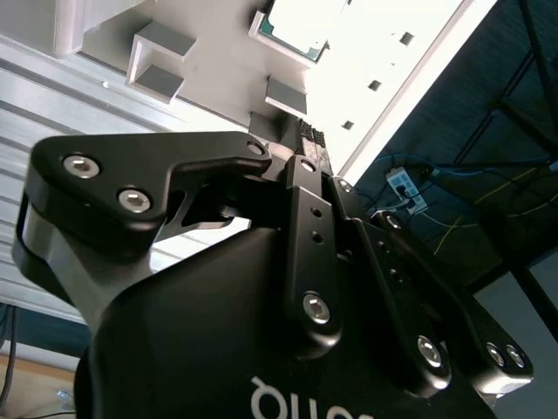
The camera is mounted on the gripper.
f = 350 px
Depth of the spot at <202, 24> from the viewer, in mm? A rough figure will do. 250 millimeters
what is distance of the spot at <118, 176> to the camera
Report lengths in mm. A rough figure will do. 77 millimeters
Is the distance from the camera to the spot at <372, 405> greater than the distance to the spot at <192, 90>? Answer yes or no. no
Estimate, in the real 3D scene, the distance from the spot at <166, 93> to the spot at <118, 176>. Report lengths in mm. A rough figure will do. 195 millimeters
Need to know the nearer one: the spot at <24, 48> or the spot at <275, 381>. the spot at <275, 381>
